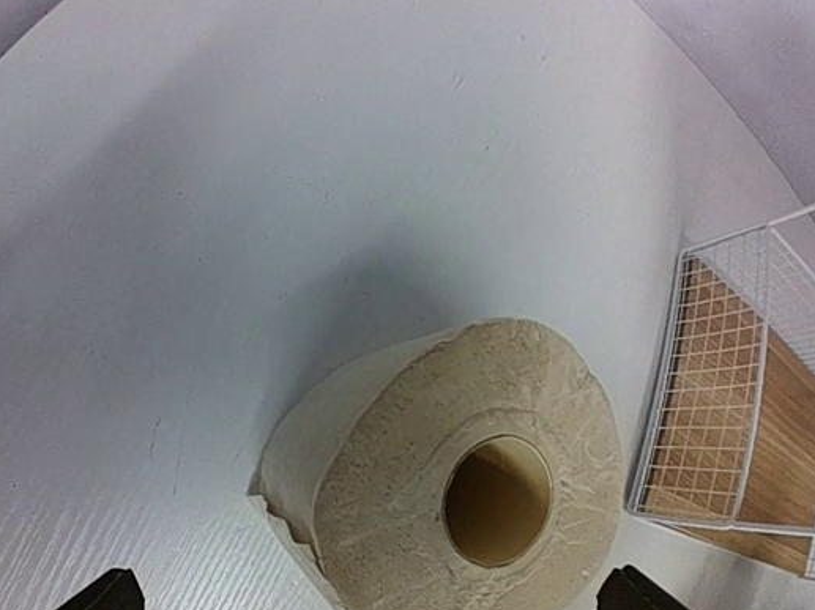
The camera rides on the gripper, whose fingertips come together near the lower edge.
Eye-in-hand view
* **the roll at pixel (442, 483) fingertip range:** 2.4in.
